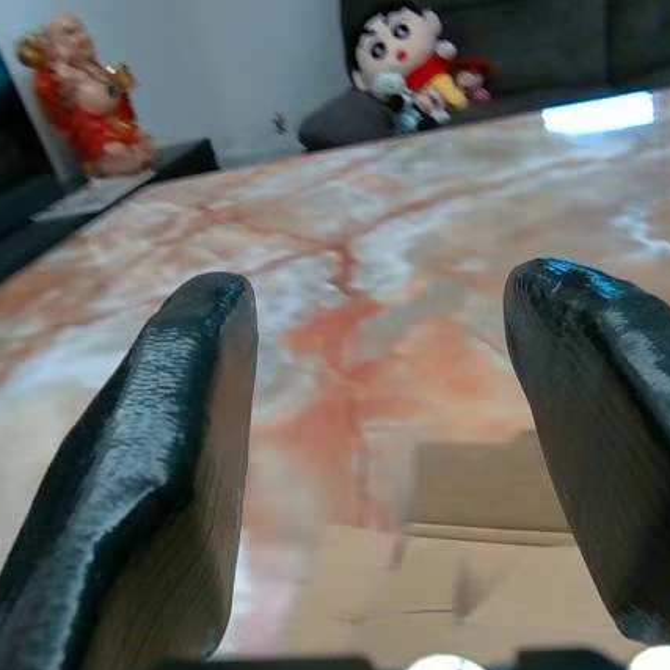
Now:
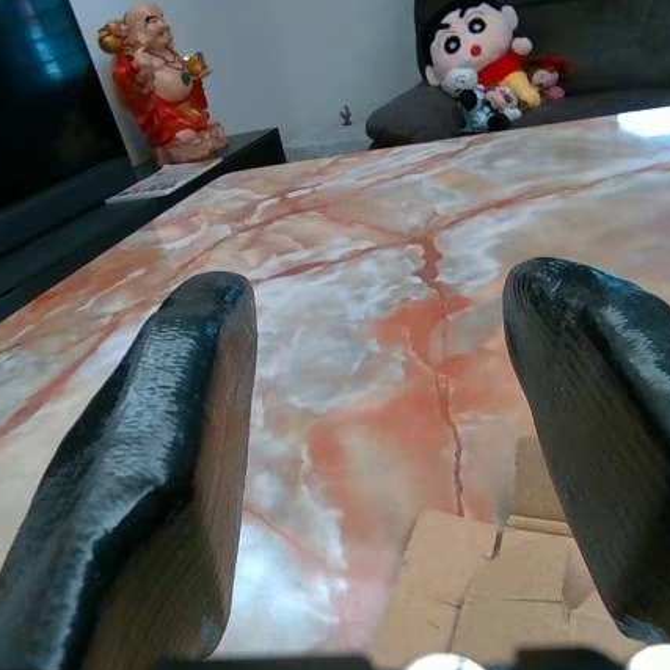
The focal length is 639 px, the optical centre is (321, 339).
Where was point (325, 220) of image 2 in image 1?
[244, 231]
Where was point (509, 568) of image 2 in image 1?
[405, 578]
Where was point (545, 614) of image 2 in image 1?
[440, 624]
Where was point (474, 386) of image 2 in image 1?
[381, 393]
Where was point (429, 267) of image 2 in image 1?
[343, 274]
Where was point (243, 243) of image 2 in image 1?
[163, 258]
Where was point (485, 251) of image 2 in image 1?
[398, 255]
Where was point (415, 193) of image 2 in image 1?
[333, 200]
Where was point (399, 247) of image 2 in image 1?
[315, 254]
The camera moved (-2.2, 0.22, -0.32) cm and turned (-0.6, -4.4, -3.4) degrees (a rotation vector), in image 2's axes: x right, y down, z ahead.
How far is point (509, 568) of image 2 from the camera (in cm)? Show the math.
In image 1: (405, 578)
Lens distortion: small
Without the rotation = (405, 578) rotated by (0.6, 4.4, 3.4) degrees = (441, 579)
Shift in x = 441 − 509 = -68 px
Pixels from centre = 441 − 321 = 120 px
Depth = (focal length × move right − pixels from centre × move ahead) ÷ shift = (639 × (-2.2) − 120 × (-0.32)) ÷ (-68) = (-1405.8 − (-38.4)) ÷ (-68) = -1367.4 ÷ (-68) = 20.1 cm
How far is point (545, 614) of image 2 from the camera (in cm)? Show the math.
In image 1: (440, 624)
Lens distortion: small
Without the rotation = (440, 624) rotated by (0.6, 4.4, 3.4) degrees = (474, 629)
Shift in x = 474 − 545 = -71 px
Pixels from centre = 474 − 321 = 153 px
Depth = (focal length × move right − pixels from centre × move ahead) ÷ shift = (639 × (-2.2) − 153 × (-0.32)) ÷ (-71) = (-1405.8 − (-48.96)) ÷ (-71) = -1356.84 ÷ (-71) = 19.1 cm
